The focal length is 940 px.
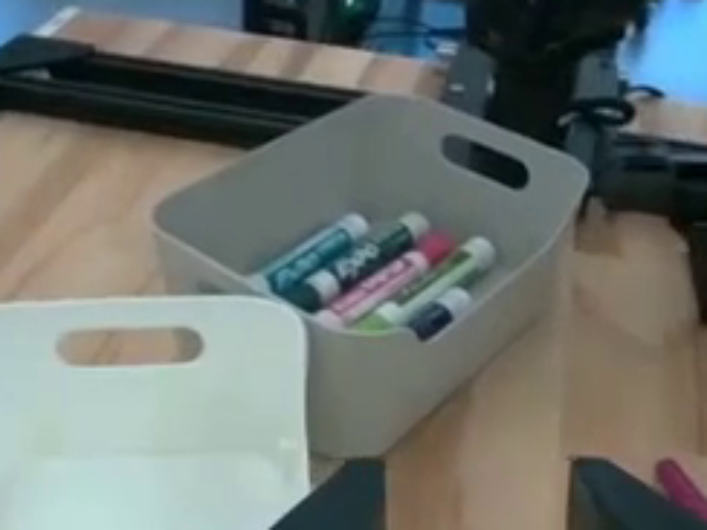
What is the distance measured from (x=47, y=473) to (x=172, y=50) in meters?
0.461

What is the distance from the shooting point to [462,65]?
0.631m

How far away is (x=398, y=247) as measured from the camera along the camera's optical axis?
53.2cm

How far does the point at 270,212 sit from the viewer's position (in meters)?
0.506

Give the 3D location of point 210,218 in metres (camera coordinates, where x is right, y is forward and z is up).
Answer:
(-0.069, 0.466, 0.022)

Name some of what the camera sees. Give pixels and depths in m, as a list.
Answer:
- white bin (88, 485): 0.398 m

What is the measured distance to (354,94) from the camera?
71.5 cm

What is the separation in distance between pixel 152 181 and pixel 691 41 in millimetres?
2712

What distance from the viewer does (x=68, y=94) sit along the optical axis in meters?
0.678

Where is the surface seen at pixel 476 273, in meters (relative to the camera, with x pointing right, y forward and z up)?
(0.068, 0.517, -0.005)

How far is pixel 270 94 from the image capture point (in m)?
0.699

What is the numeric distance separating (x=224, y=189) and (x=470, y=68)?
0.772ft

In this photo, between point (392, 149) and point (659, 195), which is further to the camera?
point (659, 195)

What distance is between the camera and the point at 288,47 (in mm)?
805

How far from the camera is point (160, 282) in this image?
1.731 feet

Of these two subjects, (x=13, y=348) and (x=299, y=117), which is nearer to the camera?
(x=13, y=348)

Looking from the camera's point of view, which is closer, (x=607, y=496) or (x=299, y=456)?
(x=607, y=496)

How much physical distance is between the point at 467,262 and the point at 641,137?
0.198 m
